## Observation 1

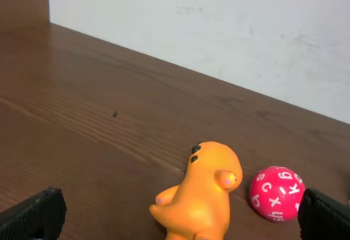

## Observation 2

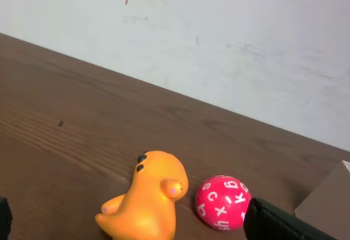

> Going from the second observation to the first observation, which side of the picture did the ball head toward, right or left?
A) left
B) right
B
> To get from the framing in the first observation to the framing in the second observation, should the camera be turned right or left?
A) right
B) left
A
